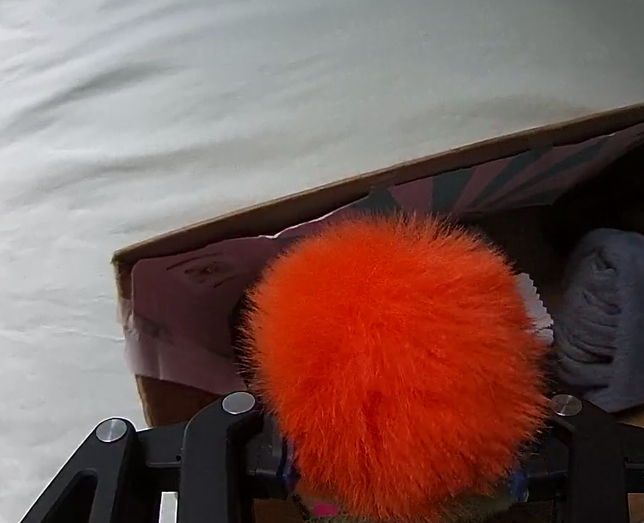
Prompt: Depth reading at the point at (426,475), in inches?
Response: 2.5

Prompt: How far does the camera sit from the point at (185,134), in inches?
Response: 9.1

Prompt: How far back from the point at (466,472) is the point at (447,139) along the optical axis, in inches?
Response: 6.0

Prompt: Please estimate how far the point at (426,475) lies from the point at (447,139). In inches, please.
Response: 7.4

